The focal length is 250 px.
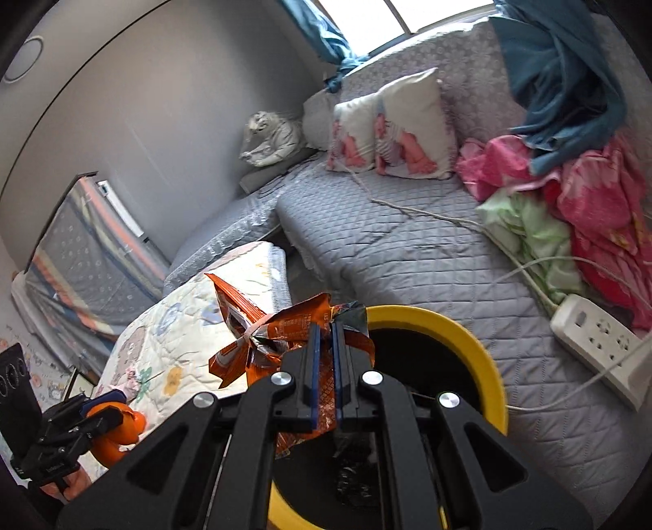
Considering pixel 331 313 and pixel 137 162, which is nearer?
pixel 331 313

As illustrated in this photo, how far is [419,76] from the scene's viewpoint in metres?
0.59

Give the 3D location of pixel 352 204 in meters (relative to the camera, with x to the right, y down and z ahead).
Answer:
(0.088, -0.199, 0.808)

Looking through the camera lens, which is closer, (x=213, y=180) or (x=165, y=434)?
(x=165, y=434)

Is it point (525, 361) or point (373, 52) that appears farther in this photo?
point (373, 52)

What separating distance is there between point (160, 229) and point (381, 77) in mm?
2305

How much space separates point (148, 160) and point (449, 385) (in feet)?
8.67

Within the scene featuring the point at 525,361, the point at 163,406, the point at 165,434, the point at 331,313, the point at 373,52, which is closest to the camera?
the point at 165,434

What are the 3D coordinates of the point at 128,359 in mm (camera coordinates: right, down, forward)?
(-548, 264, 498)

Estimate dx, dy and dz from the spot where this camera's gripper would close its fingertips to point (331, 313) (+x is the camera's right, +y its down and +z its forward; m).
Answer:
(0.002, -0.010, 0.004)

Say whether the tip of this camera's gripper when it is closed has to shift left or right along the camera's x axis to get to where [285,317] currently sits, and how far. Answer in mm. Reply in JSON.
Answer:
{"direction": "left", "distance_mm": 24}

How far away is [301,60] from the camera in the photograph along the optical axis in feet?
6.13

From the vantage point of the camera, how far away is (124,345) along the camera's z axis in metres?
0.59

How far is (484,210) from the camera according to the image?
0.38 m

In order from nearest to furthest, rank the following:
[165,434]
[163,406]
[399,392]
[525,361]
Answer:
1. [165,434]
2. [399,392]
3. [525,361]
4. [163,406]

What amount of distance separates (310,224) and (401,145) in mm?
414

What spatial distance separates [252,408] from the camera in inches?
2.48

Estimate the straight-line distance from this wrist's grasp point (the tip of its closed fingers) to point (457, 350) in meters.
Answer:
0.15

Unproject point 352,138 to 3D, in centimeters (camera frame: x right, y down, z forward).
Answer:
(12.1, -57.3, 103.0)

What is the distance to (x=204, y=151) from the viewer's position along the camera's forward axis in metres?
1.97

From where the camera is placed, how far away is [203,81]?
5.462 feet

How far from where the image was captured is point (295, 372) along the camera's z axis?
3.36 inches

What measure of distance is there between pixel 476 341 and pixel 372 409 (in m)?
0.17

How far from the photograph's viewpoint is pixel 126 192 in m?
1.79

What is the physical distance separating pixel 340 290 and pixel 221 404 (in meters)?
0.58

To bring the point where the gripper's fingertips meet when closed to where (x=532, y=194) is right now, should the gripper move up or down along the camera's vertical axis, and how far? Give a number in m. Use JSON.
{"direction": "up", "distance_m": 0.151}

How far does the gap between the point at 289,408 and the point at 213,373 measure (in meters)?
0.12
